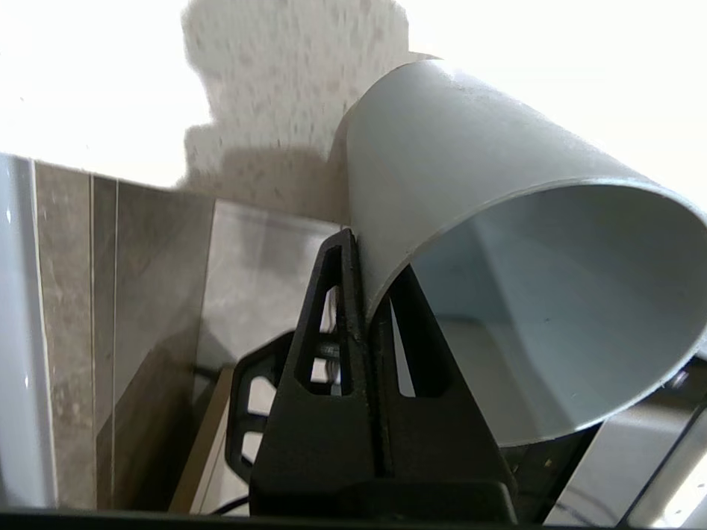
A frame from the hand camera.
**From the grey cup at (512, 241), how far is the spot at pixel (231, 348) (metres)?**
Roughly 1.299 metres.

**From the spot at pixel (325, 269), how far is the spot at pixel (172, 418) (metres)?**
Roughly 1.286 metres.

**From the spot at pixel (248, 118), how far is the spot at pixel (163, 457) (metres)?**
Roughly 1.248 metres.

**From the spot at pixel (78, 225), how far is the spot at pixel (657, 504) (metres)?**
Roughly 0.595 metres.

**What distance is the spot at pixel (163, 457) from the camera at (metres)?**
1.230 metres from the camera.

